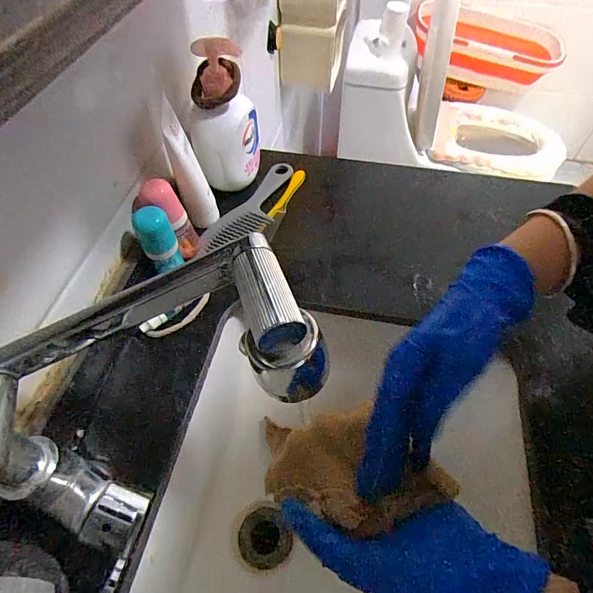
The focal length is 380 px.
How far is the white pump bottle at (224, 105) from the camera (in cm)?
45.9
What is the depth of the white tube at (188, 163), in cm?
42.6
